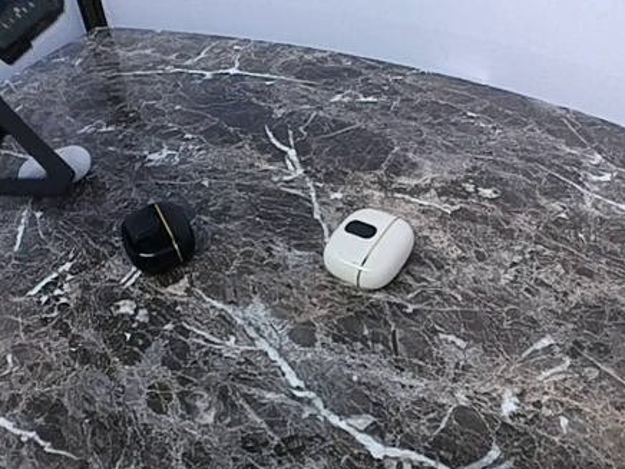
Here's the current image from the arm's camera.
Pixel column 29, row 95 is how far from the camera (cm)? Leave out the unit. 54
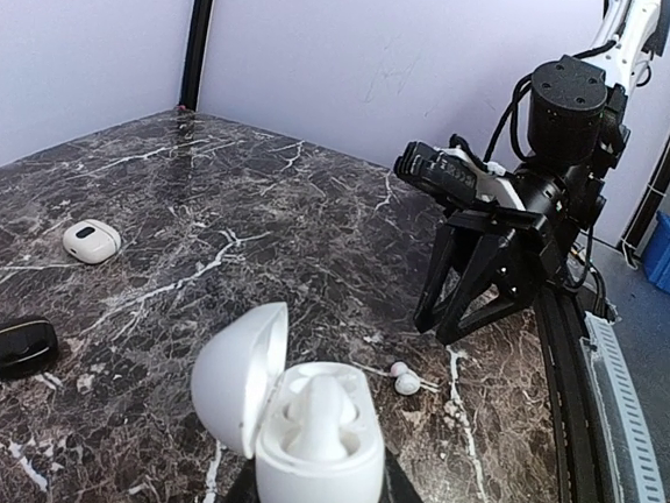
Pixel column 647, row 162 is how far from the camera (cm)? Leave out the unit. 62
